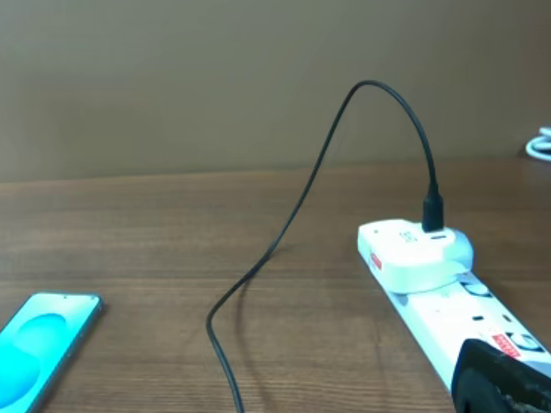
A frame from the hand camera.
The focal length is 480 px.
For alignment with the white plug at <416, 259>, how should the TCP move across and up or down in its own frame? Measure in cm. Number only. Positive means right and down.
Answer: 13.6, 11.8
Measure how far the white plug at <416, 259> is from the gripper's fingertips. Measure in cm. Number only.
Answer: 28.2
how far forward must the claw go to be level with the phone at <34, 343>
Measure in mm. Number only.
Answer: 210
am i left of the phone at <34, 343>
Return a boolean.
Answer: False
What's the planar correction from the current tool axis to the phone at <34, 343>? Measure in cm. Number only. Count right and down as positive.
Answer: -14.5, 19.2
